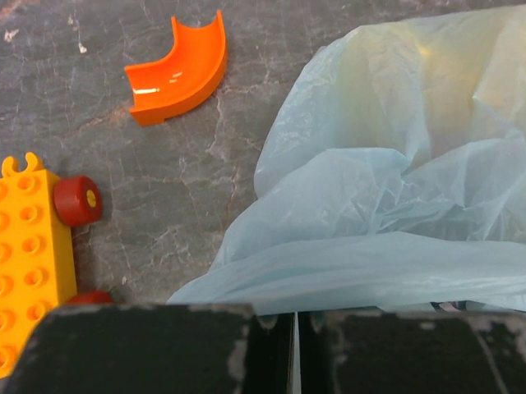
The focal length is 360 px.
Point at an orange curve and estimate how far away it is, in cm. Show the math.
Pixel: (182, 70)
Edge pixels: (127, 75), (227, 61)
Size in the image = √((227 − 127)² + (75 − 61)²) = 101 px
Actual size ≈ 6.1 cm
Depth = focal length × actual size / size in the image = 360 × 6.1 / 101 = 21.7 cm
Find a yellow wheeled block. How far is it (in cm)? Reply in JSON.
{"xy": [22, 263], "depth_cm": 16.9}
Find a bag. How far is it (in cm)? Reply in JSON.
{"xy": [440, 180], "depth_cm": 17.3}
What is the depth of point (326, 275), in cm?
9.7
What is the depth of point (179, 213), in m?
0.209
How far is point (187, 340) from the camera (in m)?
0.031
